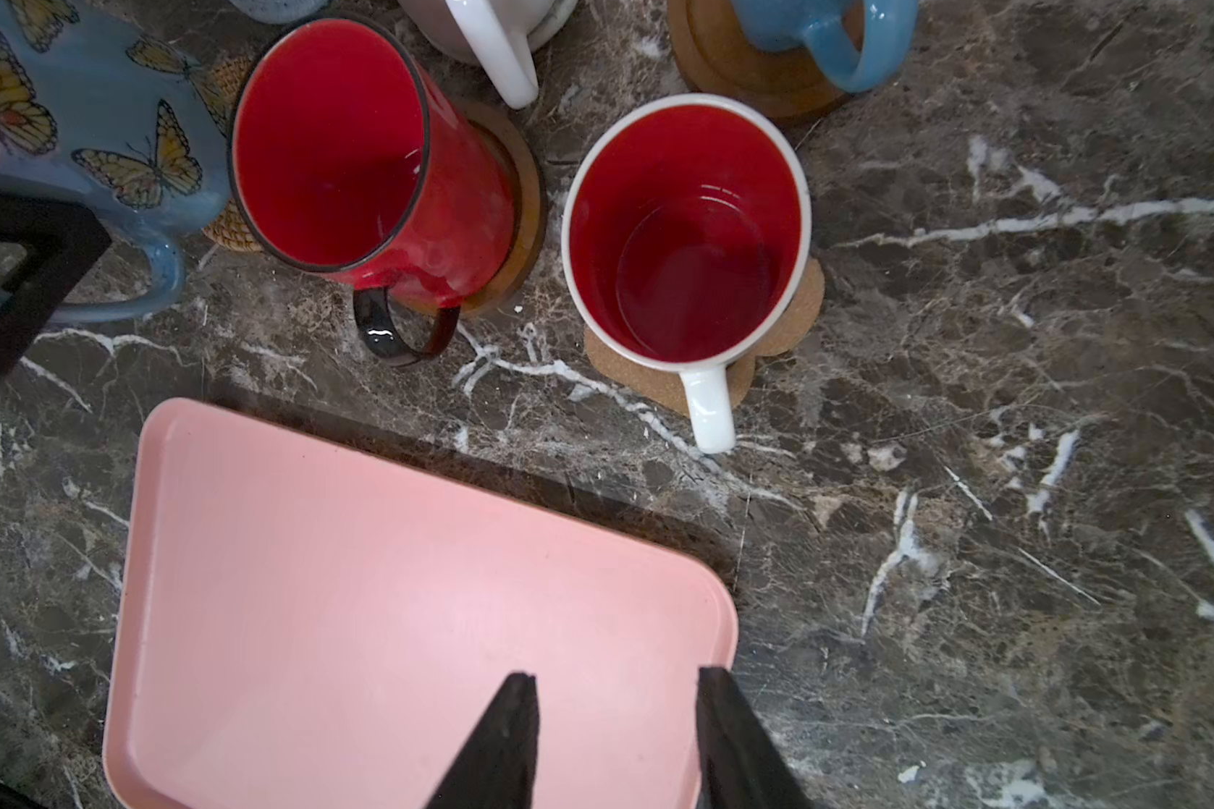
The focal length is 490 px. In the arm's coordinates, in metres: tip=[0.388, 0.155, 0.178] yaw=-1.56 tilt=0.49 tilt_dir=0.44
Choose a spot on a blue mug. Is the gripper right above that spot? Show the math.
Blue mug: at (70, 111)
Where the gripper would land: (681, 514)
Offset right in the picture ≈ -0.231 m
Offset up in the picture ≈ 0.163 m
Picture right, in the arm's axes = (cos(yaw), sin(yaw)) = (cos(-1.56), sin(-1.56)) = (0.011, -1.000)
Picture up, in the arm's axes = (-sin(yaw), cos(yaw)) = (1.000, 0.011)
Move = offset right × picture right + offset up × picture up = -0.231 × (0.011, -1.000) + 0.163 × (1.000, 0.011) = (0.160, 0.233) m
New position = tip + move = (0.388, 0.155) + (0.160, 0.233) = (0.548, 0.388) m
Length of the move = √(0.160² + 0.233²) = 0.283 m
Lined up (within 0.02 m)? 0.283 ≥ 0.02, so no
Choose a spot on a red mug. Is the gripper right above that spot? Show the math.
Red mug: at (369, 180)
Where the gripper would land: (681, 514)
Offset right in the picture ≈ -0.159 m
Offset up in the picture ≈ 0.164 m
Picture right, in the arm's axes = (cos(yaw), sin(yaw)) = (cos(-1.56), sin(-1.56)) = (0.011, -1.000)
Picture up, in the arm's axes = (-sin(yaw), cos(yaw)) = (1.000, 0.011)
Move = offset right × picture right + offset up × picture up = -0.159 × (0.011, -1.000) + 0.164 × (1.000, 0.011) = (0.162, 0.161) m
New position = tip + move = (0.388, 0.155) + (0.162, 0.161) = (0.550, 0.316) m
Length of the move = √(0.162² + 0.161²) = 0.228 m
Lined up (within 0.02 m)? 0.228 ≥ 0.02, so no
